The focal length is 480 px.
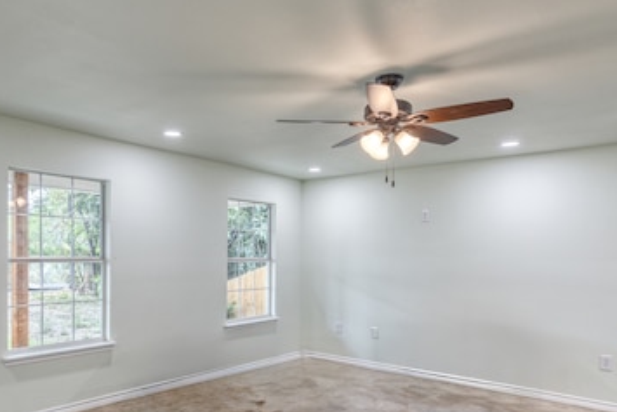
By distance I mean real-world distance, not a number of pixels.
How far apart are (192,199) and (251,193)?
92 cm

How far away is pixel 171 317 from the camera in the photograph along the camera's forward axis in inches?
183

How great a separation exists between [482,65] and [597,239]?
9.05 ft

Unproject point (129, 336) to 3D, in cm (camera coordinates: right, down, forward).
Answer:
(-171, 124, 424)

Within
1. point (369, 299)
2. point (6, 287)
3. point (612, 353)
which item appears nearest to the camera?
point (6, 287)

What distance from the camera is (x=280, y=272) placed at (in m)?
6.13

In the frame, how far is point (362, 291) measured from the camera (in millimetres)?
5917

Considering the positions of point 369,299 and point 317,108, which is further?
point 369,299

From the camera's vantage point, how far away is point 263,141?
175 inches

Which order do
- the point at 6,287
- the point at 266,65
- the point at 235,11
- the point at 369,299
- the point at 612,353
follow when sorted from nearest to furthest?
the point at 235,11
the point at 266,65
the point at 6,287
the point at 612,353
the point at 369,299

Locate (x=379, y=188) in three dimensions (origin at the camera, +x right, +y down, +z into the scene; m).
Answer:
(0.82, -0.17, 5.93)

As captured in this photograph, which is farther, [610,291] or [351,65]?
[610,291]

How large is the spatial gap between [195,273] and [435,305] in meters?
2.68

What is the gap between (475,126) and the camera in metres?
4.01

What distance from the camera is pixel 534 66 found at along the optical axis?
113 inches

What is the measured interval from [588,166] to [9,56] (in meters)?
4.77

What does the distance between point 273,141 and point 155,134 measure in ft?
3.46

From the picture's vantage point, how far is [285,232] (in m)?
6.25

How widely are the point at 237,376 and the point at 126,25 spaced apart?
13.3 ft

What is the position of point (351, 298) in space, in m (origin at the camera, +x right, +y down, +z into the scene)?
(0.52, 1.18, 6.00)

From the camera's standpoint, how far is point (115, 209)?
4.25 metres

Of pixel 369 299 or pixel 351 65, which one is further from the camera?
pixel 369 299

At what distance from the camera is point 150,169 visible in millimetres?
4607
